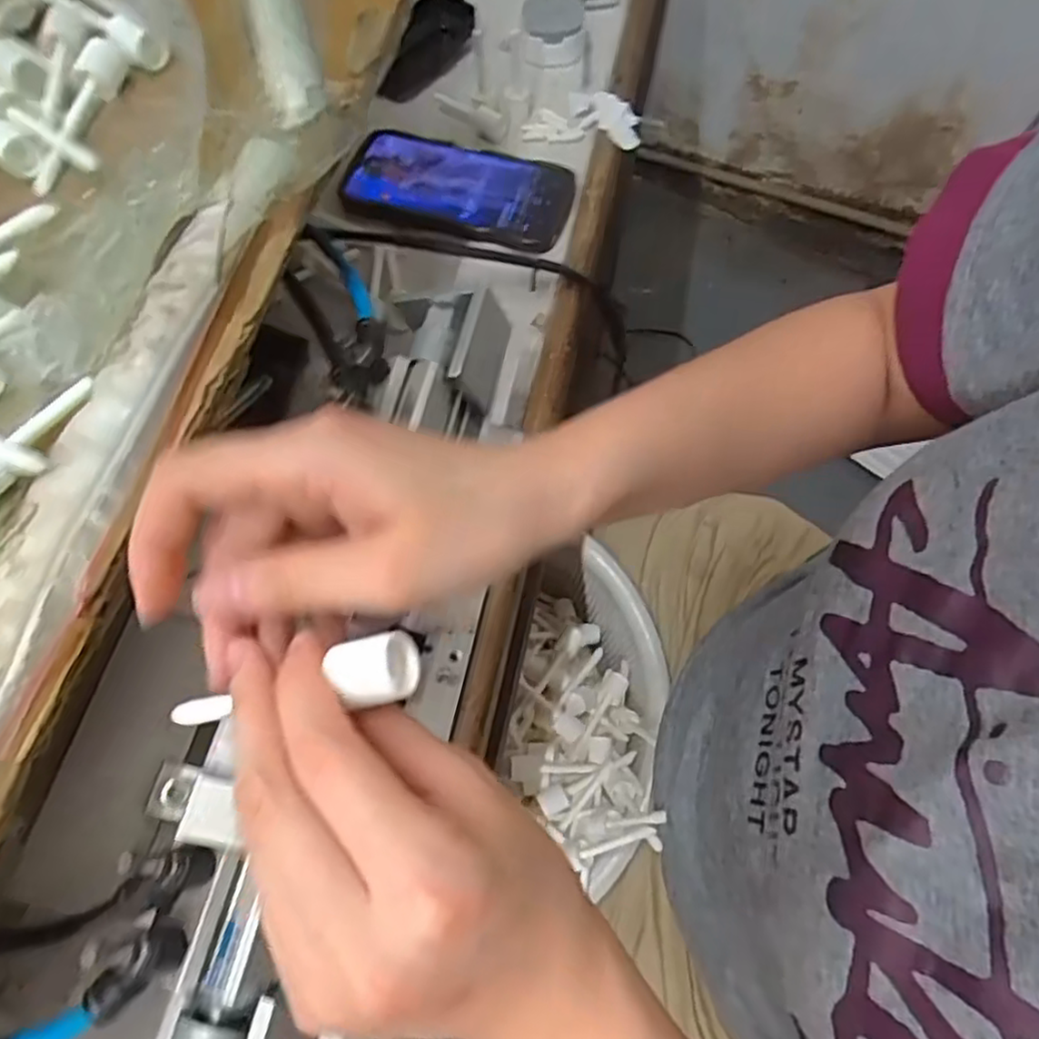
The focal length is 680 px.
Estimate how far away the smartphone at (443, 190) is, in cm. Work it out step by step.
Edge pixels: (347, 168), (569, 214)
Actual span across the view ~ 16.9 cm
Apparent span = sqrt((569 - 347)**2 + (214 - 168)**2) = 227 px
Distance = focal length * actual span / apparent span = 680 * 16.9 / 227 = 50.6 cm
